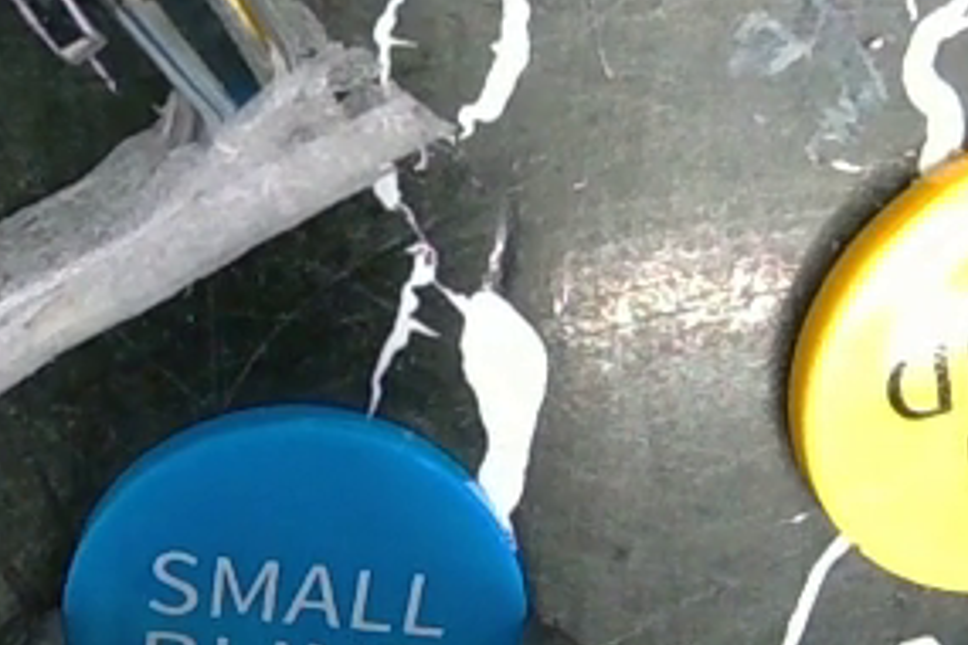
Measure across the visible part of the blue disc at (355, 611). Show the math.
Physical size: about 4.8 cm
Opposite edges: (66, 611), (524, 611)
Apparent size = 524 - 66 = 458 px
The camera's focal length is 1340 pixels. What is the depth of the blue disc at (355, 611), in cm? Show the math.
Distance = focal length * physical size / apparent size = 1340 * 4.8 / 458 = 14.0 cm
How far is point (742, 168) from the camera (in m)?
0.128
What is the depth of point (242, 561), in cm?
13.7
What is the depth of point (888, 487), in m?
0.139
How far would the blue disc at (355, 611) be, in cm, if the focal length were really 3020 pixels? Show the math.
Distance = focal length * physical size / apparent size = 3020 * 4.8 / 458 = 31.7 cm
